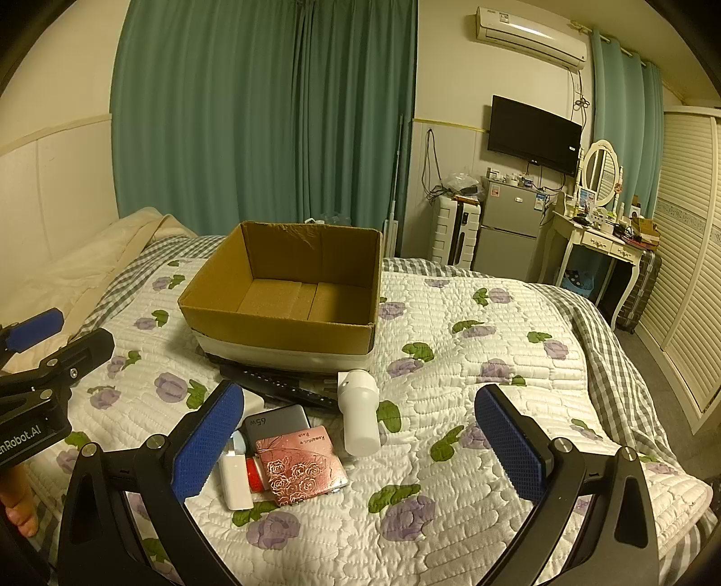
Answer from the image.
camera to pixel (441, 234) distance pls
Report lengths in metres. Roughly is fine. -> About 1.7 m.
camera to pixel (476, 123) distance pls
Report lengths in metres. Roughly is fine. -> About 1.6 m.
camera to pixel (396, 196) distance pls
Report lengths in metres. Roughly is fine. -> About 2.1 m.
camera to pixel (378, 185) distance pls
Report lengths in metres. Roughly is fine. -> About 2.1 m.
